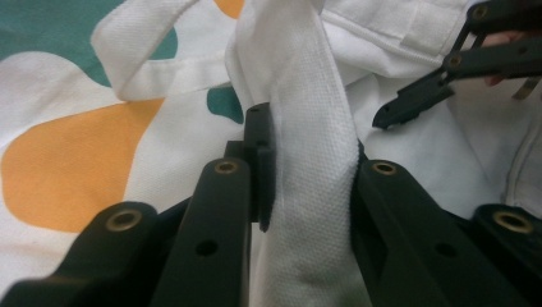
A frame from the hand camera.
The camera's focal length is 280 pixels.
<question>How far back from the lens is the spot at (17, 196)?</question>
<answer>I'd estimate 12.9 centimetres.</answer>
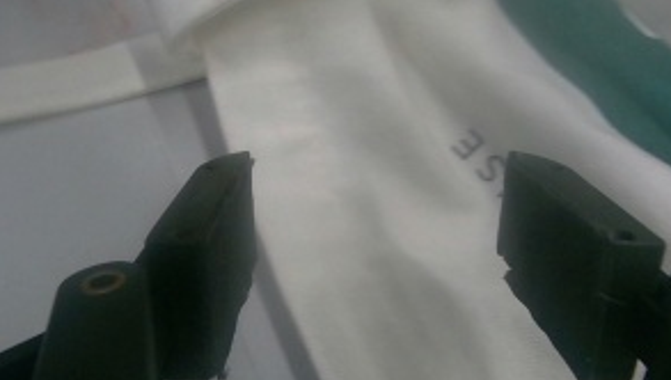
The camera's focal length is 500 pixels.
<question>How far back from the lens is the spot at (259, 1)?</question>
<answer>I'd estimate 14.4 centimetres.</answer>
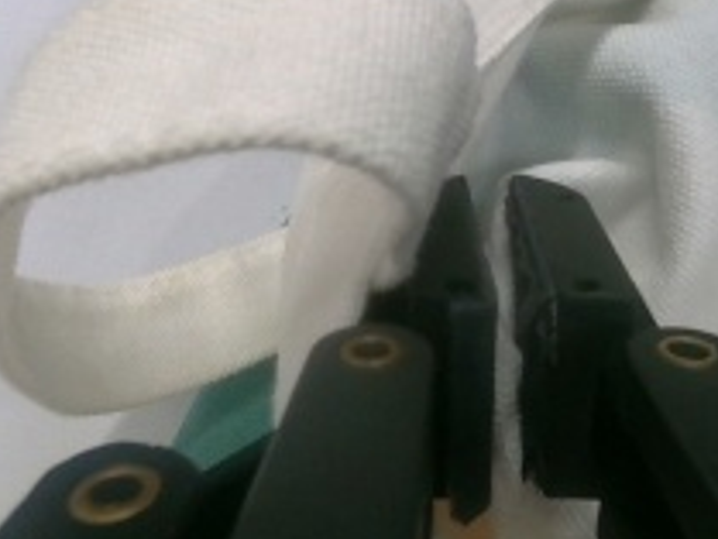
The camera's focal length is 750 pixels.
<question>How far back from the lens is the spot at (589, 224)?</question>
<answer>I'd estimate 9.9 centimetres.</answer>
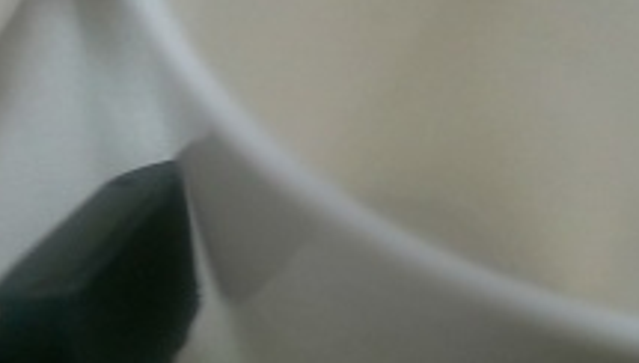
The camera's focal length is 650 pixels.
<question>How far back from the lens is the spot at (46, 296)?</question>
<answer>I'd estimate 6.1 centimetres.</answer>
